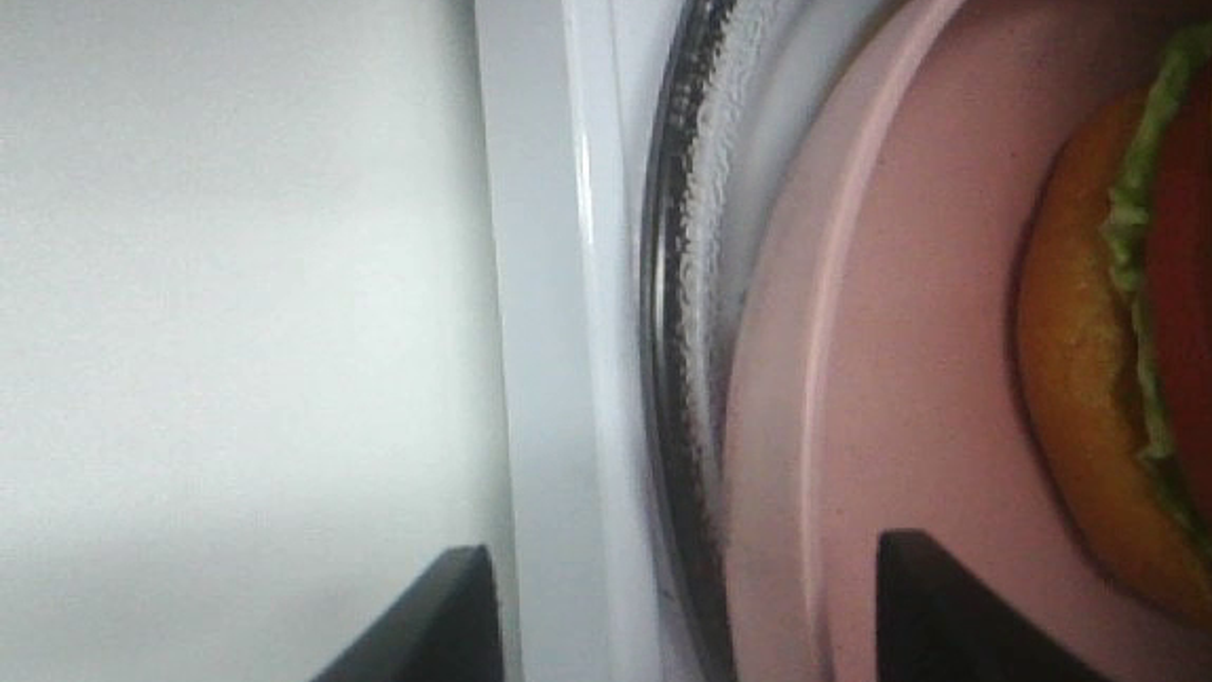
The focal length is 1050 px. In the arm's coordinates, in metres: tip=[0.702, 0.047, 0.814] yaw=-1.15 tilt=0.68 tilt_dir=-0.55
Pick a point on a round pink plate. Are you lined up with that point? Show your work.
Round pink plate: pixel (875, 412)
Where the gripper would land if it went straight down: (423, 516)
Gap right in the image ≈ 0.056 m
Gap up in the image ≈ 0.019 m
Image right, in the arm's axes = (cos(yaw), sin(yaw)) = (cos(-1.15), sin(-1.15)) = (0.408, -0.913)
Image up, in the arm's axes = (-sin(yaw), cos(yaw)) = (0.913, 0.408)
Move = gap right * image right + gap up * image up = 0.056 * (0.408, -0.913) + 0.019 * (0.913, 0.408) = (0.040, -0.043) m
Goal = tip + move = (0.702, 0.047) + (0.040, -0.043) = (0.742, 0.004) m
Length of the move = sqrt(0.040^2 + (-0.043)^2) = 0.059 m
Lined up (within 0.02 m)? 0.059 >= 0.02, so no
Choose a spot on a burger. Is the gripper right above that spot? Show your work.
Burger: pixel (1185, 321)
Where the gripper would land if it went straight down: (423, 516)
Gap right in the image ≈ 0.088 m
Gap up in the image ≈ 0.034 m
Image right, in the arm's axes = (cos(yaw), sin(yaw)) = (cos(-1.15), sin(-1.15)) = (0.408, -0.913)
Image up, in the arm's axes = (-sin(yaw), cos(yaw)) = (0.913, 0.408)
Move = gap right * image right + gap up * image up = 0.088 * (0.408, -0.913) + 0.034 * (0.913, 0.408) = (0.067, -0.066) m
Goal = tip + move = (0.702, 0.047) + (0.067, -0.066) = (0.769, -0.019) m
Length of the move = sqrt(0.067^2 + (-0.066)^2) = 0.094 m
Lined up (within 0.02 m)? 0.094 >= 0.02, so no
